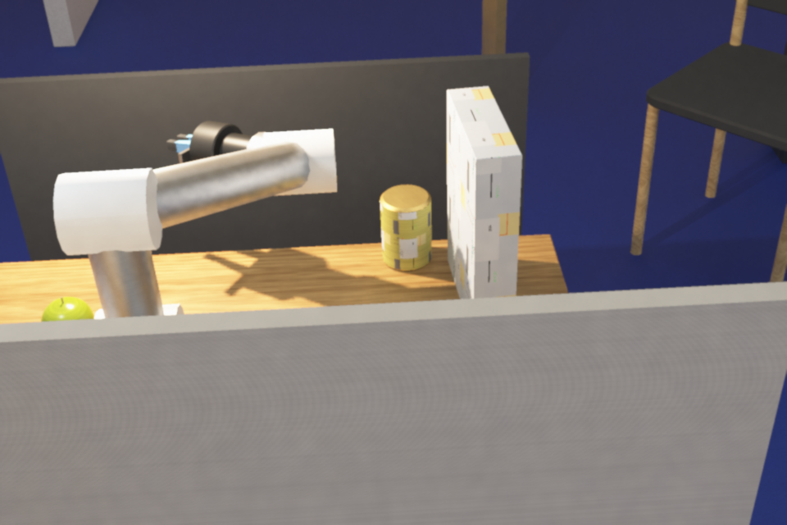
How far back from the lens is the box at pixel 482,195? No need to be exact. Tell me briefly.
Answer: The depth of the box at pixel 482,195 is 128 cm.
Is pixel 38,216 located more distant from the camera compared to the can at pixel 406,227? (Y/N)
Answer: Y
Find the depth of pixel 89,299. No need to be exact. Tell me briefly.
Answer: From the viewpoint of this photo, pixel 89,299 is 152 cm away.
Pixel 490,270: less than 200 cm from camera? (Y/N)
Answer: Y
